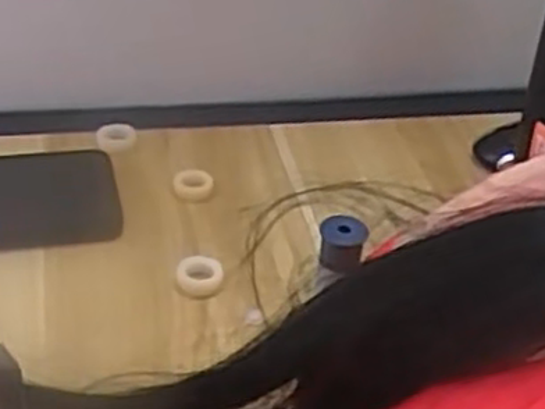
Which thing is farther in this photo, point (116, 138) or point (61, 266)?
point (116, 138)

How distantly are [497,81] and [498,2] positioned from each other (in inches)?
2.85

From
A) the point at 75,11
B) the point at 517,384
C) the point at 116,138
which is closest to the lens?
the point at 517,384

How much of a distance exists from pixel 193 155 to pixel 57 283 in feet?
0.431

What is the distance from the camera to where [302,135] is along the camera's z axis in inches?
22.69

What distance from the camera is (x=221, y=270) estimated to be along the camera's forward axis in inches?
17.89

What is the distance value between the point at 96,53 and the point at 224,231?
0.126 meters

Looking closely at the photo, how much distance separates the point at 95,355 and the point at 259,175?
0.169 metres

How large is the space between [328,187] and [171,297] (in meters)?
0.134

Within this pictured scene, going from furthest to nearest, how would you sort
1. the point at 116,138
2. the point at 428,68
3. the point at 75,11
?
the point at 428,68
the point at 116,138
the point at 75,11

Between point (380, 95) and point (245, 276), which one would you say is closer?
point (245, 276)

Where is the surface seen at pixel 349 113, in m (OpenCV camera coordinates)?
(0.052, -0.062, 0.612)

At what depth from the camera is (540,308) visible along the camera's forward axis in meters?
0.278

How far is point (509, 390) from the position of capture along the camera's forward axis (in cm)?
27.5

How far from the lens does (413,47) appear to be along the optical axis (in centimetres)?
58.9

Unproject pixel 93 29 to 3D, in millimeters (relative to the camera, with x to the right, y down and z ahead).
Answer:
(-96, -93, 479)

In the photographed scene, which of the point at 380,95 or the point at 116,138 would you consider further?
the point at 380,95

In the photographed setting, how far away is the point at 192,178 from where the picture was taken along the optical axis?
51.3 centimetres

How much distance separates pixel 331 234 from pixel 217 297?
0.069 metres

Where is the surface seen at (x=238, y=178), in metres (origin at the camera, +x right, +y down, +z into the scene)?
(-0.020, -0.015, 0.531)

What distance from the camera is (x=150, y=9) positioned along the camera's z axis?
470 mm

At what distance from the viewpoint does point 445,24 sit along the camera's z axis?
0.585 m

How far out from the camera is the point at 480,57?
0.623 m
